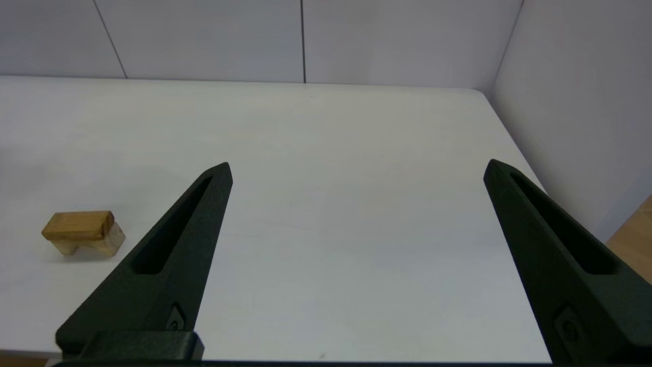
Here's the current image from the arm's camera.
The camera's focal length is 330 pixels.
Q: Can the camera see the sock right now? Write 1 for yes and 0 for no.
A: 0
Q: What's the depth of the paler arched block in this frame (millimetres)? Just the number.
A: 361
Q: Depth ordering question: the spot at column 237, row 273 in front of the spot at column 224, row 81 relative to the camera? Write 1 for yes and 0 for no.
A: 1
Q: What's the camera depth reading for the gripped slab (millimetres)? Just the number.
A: not visible
